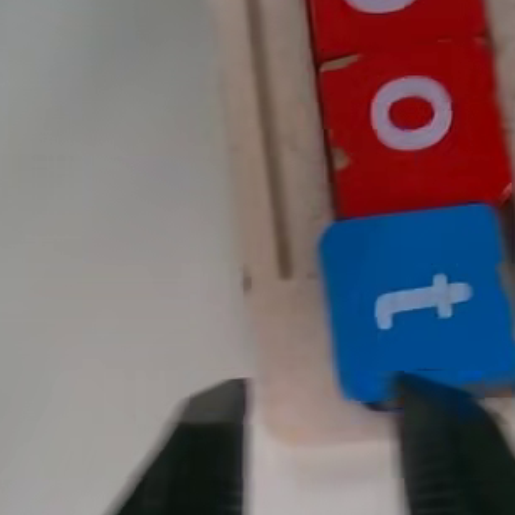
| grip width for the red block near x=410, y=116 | 1.2 in. |
